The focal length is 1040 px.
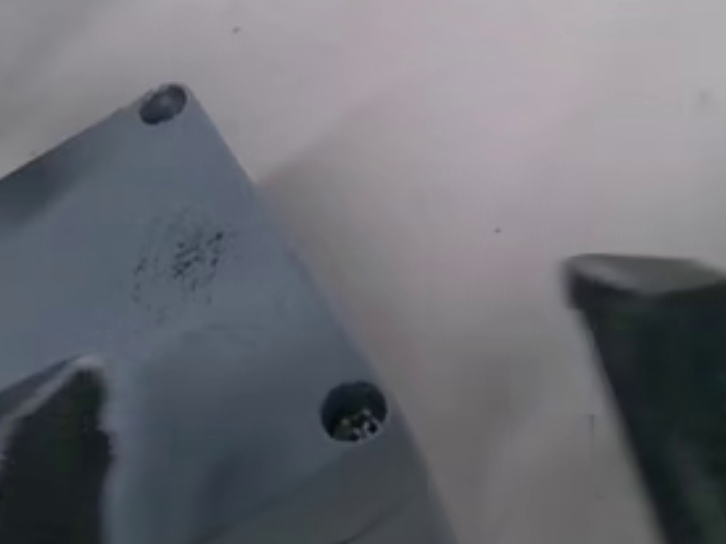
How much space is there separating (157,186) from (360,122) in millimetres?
76

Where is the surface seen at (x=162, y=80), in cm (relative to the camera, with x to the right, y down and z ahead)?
(-4.5, -4.2, 22.5)

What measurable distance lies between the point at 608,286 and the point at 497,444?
6.3cm

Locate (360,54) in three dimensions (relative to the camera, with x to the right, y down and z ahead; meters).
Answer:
(-0.001, -0.046, 0.222)

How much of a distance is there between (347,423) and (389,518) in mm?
16

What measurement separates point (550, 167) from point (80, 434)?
0.377ft

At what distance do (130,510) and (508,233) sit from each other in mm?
97

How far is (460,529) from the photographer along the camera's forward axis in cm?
15.6

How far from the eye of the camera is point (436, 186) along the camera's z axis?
0.644 feet

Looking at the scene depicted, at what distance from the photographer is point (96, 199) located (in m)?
0.14

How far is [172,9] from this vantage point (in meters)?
0.24

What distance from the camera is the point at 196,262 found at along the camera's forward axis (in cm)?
13.0

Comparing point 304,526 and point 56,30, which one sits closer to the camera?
point 304,526

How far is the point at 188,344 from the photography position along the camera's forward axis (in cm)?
12.2

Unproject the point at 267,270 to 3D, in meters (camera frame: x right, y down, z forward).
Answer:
(-0.012, 0.000, 0.128)

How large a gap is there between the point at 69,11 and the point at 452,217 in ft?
0.38

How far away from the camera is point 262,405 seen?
0.378ft

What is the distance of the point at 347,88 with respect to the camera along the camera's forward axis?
0.707 ft

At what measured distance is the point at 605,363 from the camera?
10.7 cm
